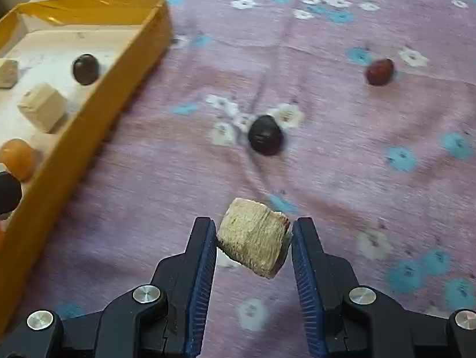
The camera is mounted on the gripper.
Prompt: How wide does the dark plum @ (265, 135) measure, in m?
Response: Roughly 0.024 metres.

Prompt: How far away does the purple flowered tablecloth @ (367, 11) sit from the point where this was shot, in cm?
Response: Roughly 34.1 centimetres.

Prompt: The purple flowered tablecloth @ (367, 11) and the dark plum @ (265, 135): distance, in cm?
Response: Roughly 20.9 centimetres.

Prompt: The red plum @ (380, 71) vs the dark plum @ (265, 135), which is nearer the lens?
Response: The dark plum.

